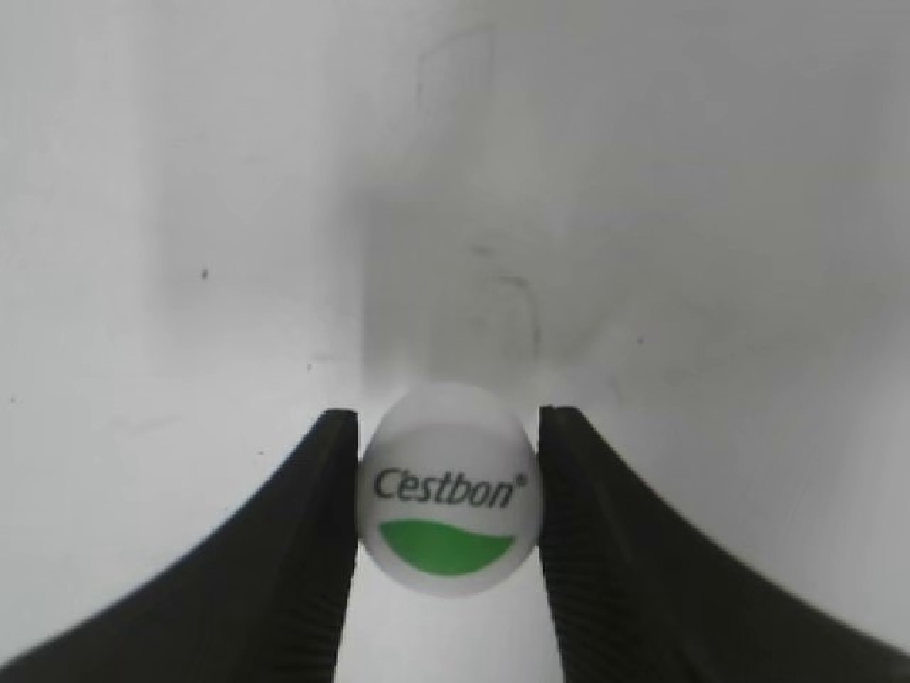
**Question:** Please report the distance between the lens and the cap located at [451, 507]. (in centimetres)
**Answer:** 11.0 centimeters

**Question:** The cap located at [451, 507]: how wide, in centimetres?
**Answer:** 2.9 centimeters

